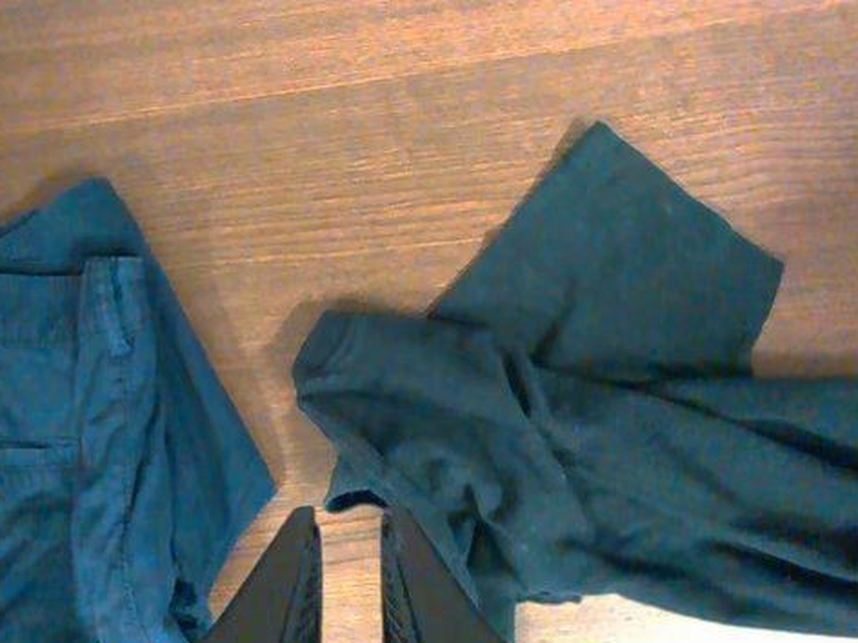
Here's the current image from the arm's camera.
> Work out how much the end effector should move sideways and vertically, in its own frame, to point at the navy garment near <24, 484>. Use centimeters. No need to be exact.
Move the gripper 18 cm to the left and 15 cm down.
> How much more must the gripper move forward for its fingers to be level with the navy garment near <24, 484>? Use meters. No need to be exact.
It's 0.18 m.
